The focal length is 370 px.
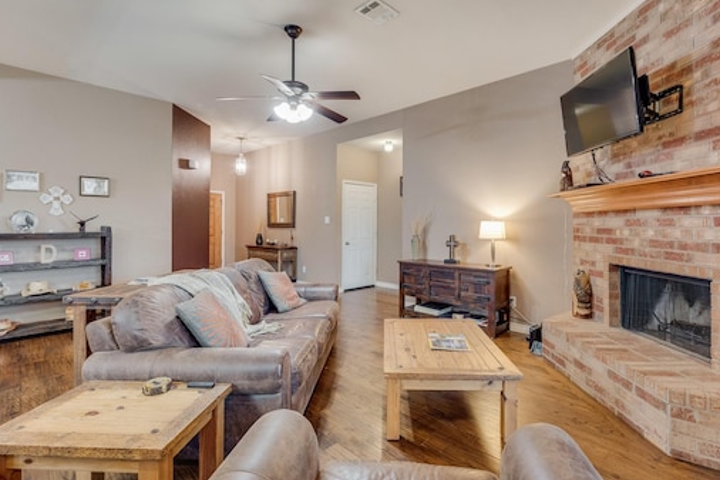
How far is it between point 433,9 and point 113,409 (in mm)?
3055

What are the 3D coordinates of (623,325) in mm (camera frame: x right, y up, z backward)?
(2101, -673, -2877)

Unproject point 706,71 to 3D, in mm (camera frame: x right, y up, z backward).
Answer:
(2104, 1020, -2109)

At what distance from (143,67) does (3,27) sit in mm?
1020

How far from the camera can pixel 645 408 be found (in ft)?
6.65

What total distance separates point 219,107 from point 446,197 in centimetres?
332

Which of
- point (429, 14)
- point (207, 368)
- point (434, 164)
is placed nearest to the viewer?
point (207, 368)

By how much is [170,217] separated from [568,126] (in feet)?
16.0

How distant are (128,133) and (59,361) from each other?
2757 mm

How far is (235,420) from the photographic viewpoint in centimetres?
188

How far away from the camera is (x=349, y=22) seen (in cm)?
290

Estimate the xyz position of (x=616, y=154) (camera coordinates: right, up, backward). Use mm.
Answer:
(2098, 700, -2897)

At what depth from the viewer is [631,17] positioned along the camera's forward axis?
105 inches

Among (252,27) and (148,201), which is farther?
(148,201)

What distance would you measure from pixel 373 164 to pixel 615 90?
15.1 ft

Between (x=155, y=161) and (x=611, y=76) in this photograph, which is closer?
(x=611, y=76)

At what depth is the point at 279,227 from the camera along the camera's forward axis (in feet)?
23.6

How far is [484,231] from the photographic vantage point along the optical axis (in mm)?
3947

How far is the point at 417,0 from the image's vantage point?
2596 millimetres

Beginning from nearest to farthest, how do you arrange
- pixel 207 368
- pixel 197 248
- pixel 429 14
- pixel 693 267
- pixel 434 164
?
pixel 207 368
pixel 693 267
pixel 429 14
pixel 434 164
pixel 197 248

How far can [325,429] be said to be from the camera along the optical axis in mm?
2198

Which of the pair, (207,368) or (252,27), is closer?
(207,368)

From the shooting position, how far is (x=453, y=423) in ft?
7.40
